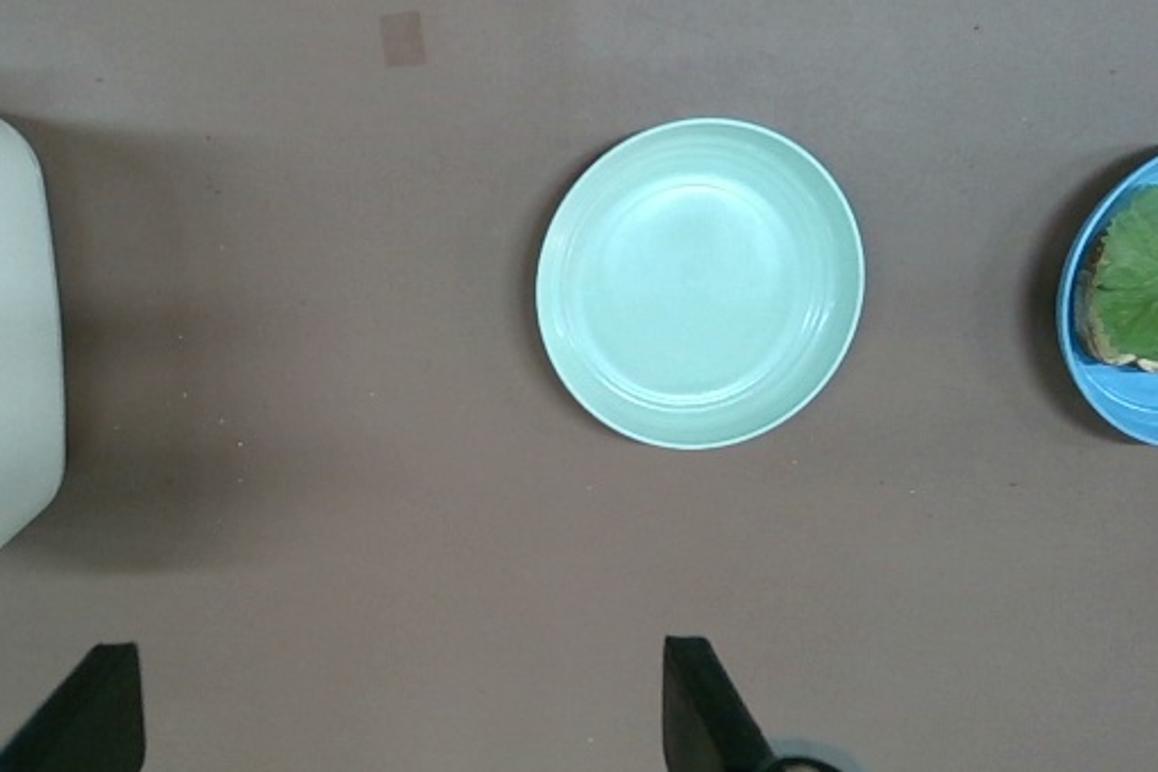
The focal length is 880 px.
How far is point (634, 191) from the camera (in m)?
0.525
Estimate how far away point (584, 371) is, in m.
0.539
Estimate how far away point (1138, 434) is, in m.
0.553
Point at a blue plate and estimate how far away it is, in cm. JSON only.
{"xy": [1140, 403], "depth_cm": 56.3}
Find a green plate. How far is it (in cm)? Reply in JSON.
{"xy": [700, 266], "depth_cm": 53.9}
